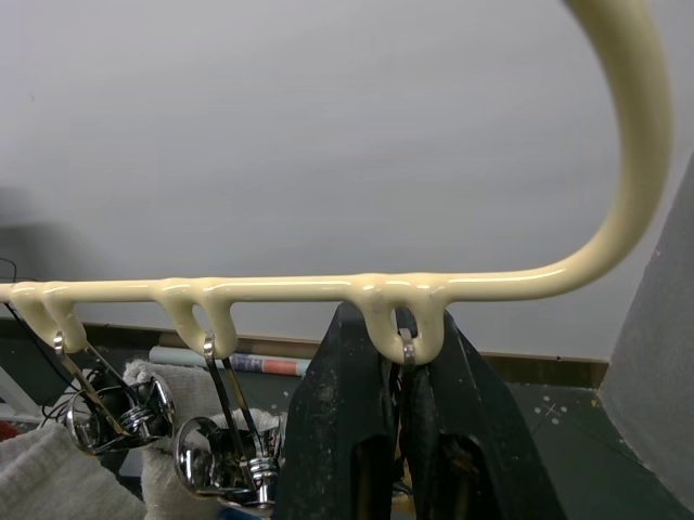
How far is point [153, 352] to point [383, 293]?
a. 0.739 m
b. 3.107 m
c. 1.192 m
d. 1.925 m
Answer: c.
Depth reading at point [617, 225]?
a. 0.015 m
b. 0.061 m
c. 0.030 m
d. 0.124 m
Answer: b.
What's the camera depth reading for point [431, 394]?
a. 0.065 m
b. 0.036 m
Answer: a.
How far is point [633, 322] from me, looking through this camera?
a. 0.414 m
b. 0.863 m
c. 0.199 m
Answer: b.
